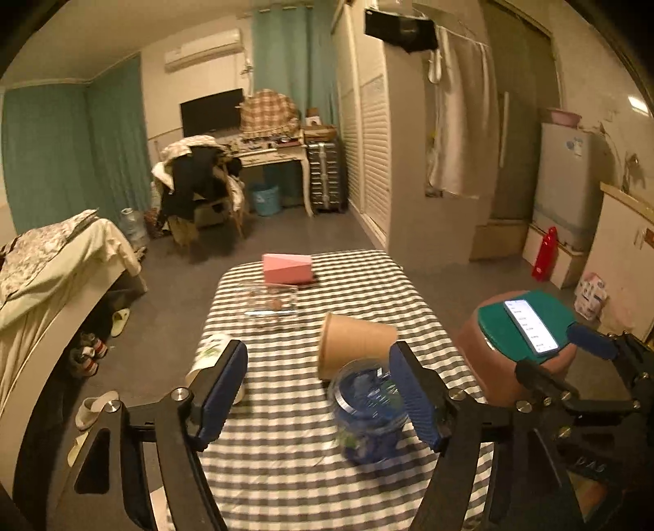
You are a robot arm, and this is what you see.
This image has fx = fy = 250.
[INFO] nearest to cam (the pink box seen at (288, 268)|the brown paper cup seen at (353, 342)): The brown paper cup
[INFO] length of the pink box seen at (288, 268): 4 inches
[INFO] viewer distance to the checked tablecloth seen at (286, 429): 10 inches
